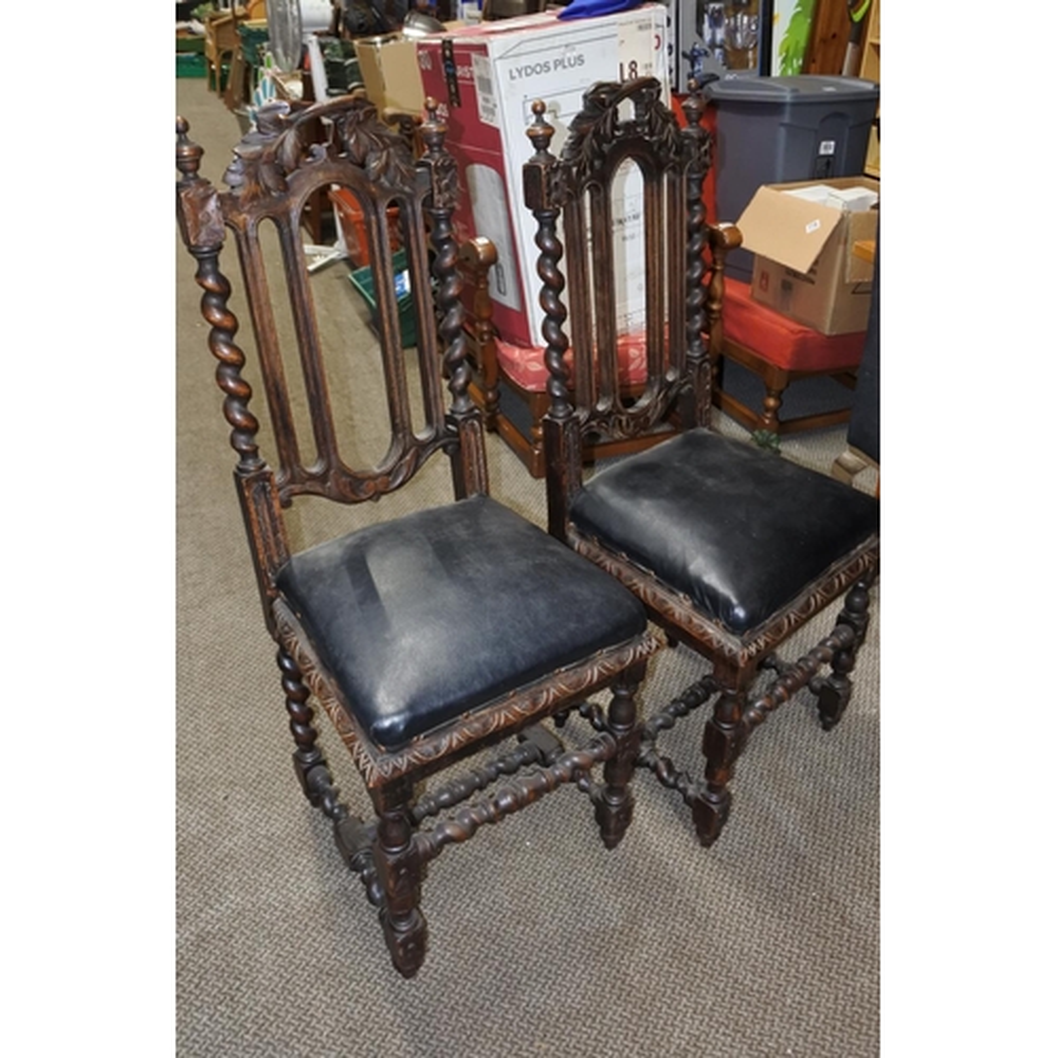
Check the length of the seat cushion at (449, 612). Answer in metres. Tell me briefly.
About 0.46 m.

Not the length, the width: how wide is the cardboard box at (811, 254), in metres? Tell me briefly.
Looks like 0.35 m.

distance from the antique oak chair at (411, 576) to the black plastic bin at (786, 138), in metres? Answer in a sentence.
I get 1.78 m.

